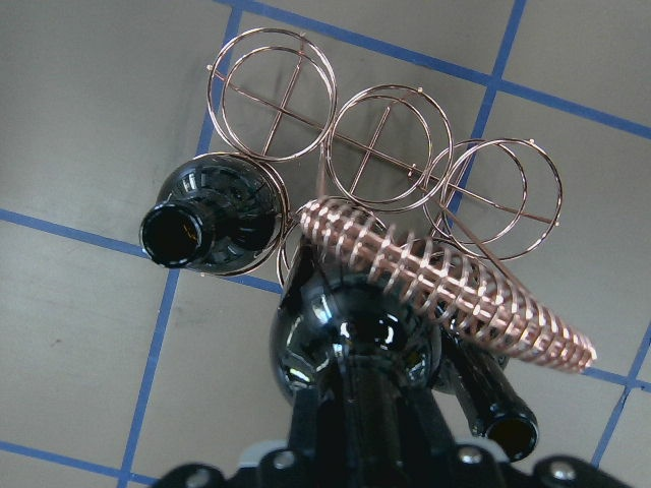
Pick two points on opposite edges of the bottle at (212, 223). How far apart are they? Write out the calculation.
Real size ≈ 7.1 cm
Edges: (206, 272), (223, 154)
Apparent size = √((223 − 206)² + (272 − 154)²) = 119 px
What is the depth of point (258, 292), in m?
0.454
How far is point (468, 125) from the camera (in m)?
0.427
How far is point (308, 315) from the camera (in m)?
0.180
